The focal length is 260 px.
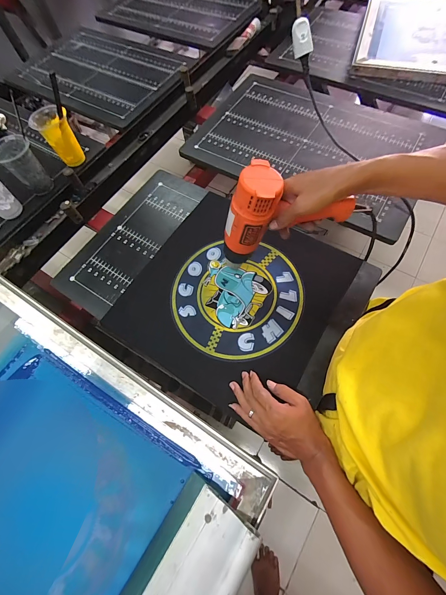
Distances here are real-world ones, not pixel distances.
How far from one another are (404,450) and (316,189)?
0.998 feet

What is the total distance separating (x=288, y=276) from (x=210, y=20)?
3.919 feet

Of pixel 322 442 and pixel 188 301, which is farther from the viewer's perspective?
pixel 188 301

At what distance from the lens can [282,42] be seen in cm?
95.6

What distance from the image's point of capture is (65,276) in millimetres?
588

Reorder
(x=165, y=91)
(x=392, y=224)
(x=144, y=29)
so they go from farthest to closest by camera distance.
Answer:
(x=144, y=29) > (x=165, y=91) > (x=392, y=224)

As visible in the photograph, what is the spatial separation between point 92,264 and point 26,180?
0.30 m

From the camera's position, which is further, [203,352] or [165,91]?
[165,91]

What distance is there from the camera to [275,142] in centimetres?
72.3

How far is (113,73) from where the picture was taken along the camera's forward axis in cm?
92.9

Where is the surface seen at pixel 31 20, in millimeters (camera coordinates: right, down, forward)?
(-1270, -1829, 1723)

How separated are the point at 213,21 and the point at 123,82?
0.50 meters

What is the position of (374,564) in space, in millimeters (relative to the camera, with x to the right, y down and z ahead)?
(175, 309, 302)

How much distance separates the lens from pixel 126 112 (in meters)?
0.83

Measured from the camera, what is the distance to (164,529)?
1.242ft

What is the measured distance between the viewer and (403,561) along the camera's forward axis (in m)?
0.28

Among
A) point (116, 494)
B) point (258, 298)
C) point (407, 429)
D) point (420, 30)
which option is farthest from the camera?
point (420, 30)

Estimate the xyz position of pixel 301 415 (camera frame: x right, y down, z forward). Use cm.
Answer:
(11.8, 17.7, 39.0)

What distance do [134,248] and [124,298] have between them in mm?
125

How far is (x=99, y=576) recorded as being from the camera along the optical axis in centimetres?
36.6

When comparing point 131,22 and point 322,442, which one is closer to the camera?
point 322,442

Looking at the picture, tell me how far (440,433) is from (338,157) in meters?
0.68

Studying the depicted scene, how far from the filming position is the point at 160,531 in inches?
14.95
